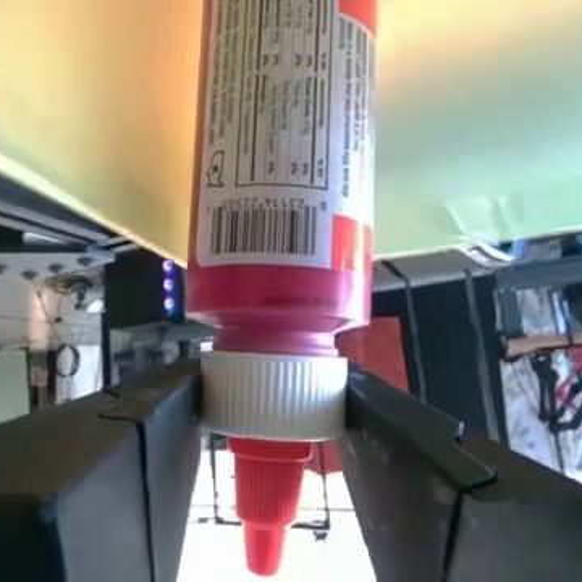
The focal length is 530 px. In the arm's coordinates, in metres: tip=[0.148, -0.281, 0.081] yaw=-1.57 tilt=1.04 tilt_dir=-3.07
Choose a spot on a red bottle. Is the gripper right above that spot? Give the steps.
Red bottle: pixel (282, 146)
Going straight down, the gripper lands at: (237, 69)
Error right in the picture ≈ 0.004 m
Error up in the picture ≈ 0.024 m (measured parallel to the ground, though from here the point appears below the landing spot)
Picture right, in the arm's axes = (cos(yaw), sin(yaw)) = (cos(-1.57), sin(-1.57)) = (0.001, -1.000)
Picture up, in the arm's axes = (-sin(yaw), cos(yaw)) = (1.000, 0.001)
Move = error right × picture right + error up × picture up = 0.004 × (0.001, -1.000) + 0.024 × (1.000, 0.001) = (0.024, -0.004) m
New position = tip + move = (0.148, -0.281) + (0.024, -0.004) = (0.172, -0.285) m
Distance to move = √(0.024² + (-0.004)²) = 0.024 m
Lined up (within 0.02 m)? 0.024 ≥ 0.02, so no
